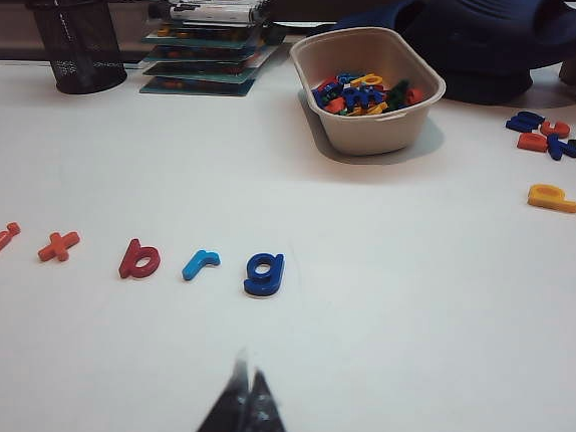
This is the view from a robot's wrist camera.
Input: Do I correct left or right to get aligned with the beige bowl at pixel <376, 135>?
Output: Easy: right.
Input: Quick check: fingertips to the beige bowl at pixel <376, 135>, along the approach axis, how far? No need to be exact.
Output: Roughly 29 cm ahead of the tips.
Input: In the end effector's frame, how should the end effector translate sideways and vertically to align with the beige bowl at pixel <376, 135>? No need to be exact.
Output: Move 7 cm right and 7 cm down.
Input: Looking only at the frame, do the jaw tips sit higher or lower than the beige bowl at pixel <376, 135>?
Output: In the frame, the jaw tips appear lower than the beige bowl at pixel <376, 135>.
